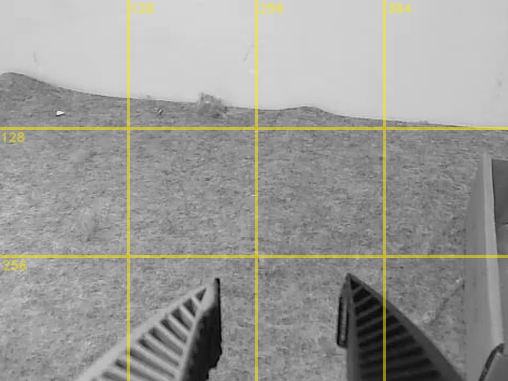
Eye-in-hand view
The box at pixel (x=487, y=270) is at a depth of two hundred twenty-three millimetres.
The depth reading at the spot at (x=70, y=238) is three hundred forty-two millimetres.
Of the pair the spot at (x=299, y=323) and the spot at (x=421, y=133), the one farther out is the spot at (x=421, y=133).
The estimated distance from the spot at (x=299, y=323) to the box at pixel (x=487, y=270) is one hundred three millimetres.
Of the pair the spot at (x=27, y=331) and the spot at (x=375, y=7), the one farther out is the spot at (x=375, y=7).
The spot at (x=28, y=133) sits four hundred sixty-six millimetres from the camera.
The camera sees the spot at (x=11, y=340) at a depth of two hundred seventy-two millimetres.
